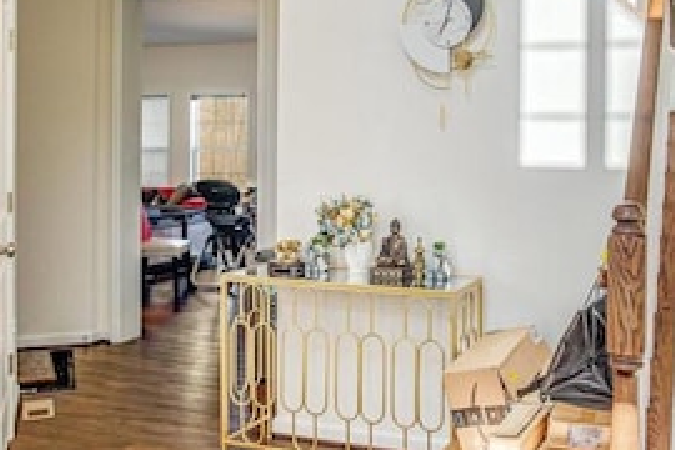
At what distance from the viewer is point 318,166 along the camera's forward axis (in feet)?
12.3

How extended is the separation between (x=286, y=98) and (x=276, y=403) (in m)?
1.41

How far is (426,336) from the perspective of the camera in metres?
3.51

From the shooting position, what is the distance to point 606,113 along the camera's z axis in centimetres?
320

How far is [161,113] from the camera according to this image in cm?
1193

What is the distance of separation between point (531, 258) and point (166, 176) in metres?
9.23

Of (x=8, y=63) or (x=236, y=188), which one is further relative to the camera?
(x=236, y=188)

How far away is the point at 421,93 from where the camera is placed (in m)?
3.52

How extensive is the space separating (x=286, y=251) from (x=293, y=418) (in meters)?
0.75

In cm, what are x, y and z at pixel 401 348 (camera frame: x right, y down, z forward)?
(29, 54, 356)

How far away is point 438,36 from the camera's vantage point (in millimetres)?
3428

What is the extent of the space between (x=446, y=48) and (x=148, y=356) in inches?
118

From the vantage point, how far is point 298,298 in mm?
3733

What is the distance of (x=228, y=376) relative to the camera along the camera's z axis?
11.6 feet

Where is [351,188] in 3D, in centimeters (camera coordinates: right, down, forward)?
(7, -17, 369)

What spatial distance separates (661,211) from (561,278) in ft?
4.00

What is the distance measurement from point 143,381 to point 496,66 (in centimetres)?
274

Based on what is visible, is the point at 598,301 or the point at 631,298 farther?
the point at 598,301

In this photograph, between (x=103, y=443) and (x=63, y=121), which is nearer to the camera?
(x=103, y=443)

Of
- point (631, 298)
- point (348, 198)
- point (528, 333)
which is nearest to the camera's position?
point (631, 298)

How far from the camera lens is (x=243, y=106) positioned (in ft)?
37.4

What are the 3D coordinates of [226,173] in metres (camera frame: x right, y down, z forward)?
(-1.54, -0.75, 11.77)

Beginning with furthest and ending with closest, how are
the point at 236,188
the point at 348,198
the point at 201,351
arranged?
the point at 236,188 → the point at 201,351 → the point at 348,198
